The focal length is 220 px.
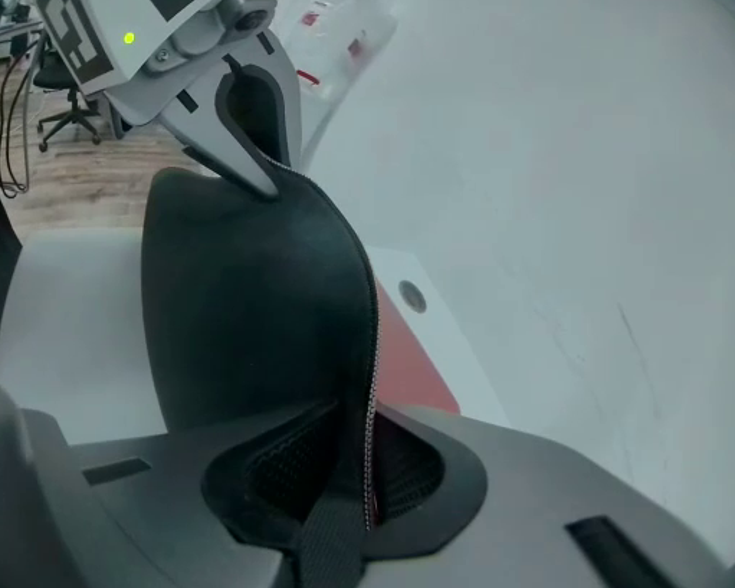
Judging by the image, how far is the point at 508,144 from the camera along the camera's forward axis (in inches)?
16.38

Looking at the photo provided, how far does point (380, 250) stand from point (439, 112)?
485 millimetres

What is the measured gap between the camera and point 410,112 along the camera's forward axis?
0.552 metres

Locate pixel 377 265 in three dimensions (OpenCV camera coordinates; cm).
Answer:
(1.7, -4.8, 35.9)

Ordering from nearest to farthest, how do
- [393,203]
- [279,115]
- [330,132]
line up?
[279,115] → [393,203] → [330,132]

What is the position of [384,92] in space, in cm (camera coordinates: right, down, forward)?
(6.7, -69.1, 58.7)

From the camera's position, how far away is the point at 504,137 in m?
0.418

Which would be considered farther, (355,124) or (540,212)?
(355,124)

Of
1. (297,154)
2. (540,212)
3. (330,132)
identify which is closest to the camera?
(297,154)

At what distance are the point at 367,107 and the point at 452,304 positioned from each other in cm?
73.8

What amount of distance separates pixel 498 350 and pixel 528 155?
478mm

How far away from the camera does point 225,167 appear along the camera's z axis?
112 millimetres

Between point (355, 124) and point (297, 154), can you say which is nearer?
point (297, 154)

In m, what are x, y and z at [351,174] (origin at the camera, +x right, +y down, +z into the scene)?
(-0.055, -0.434, 0.727)

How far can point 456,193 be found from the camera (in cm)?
52.1

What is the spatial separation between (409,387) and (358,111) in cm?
89.7

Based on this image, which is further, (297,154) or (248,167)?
(297,154)

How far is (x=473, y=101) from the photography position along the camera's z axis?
1.430 ft

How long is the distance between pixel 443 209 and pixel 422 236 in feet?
0.317

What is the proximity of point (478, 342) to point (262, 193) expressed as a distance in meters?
0.576

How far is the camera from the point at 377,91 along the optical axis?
602 mm

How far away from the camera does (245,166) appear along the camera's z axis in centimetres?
12.0

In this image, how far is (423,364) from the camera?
28.5 centimetres
